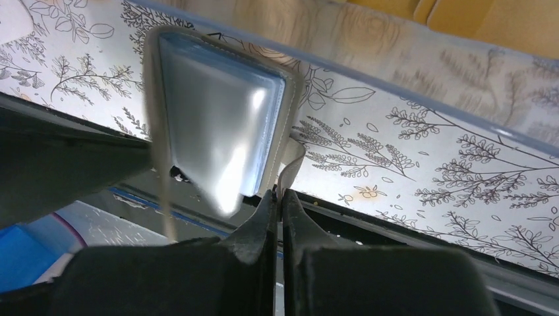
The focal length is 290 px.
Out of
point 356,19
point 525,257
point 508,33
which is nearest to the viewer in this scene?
point 508,33

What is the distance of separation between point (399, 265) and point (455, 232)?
171 millimetres

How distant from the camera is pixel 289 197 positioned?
13.3 cm

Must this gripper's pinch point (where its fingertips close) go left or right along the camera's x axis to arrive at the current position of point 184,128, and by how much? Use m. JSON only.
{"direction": "left", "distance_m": 0.062}

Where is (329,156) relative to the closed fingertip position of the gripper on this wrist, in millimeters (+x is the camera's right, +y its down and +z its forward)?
(29, -21, 20)

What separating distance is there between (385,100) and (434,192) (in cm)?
6.4

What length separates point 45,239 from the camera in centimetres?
58.7

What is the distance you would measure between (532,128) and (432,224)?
0.079 meters

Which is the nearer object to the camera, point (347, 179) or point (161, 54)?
point (161, 54)

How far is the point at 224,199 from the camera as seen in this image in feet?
0.705

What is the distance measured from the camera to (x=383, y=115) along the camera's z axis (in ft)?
0.457

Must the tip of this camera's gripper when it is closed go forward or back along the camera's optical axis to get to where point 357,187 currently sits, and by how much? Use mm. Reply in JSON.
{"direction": "forward", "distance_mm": 28}

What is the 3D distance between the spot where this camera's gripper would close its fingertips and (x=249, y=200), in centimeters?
8.6

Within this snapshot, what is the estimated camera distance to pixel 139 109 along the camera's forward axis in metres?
0.203

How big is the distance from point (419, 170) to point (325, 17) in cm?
9.3

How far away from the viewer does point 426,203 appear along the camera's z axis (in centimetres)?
16.6

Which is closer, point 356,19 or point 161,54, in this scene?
point 356,19

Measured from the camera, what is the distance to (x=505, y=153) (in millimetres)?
130

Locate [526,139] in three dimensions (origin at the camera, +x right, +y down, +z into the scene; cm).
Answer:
(10.6, -0.9, 12.3)

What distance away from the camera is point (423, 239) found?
0.189 meters

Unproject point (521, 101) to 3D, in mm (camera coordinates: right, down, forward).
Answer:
(97, -24, 114)

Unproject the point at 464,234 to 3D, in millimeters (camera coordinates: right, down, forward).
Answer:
(111, 44, 171)

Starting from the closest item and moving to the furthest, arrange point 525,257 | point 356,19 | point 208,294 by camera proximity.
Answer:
1. point 208,294
2. point 356,19
3. point 525,257

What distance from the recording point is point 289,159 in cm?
17.9

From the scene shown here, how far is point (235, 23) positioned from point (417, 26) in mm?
80

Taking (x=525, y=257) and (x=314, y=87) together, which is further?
(x=525, y=257)

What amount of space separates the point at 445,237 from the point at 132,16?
0.743 feet
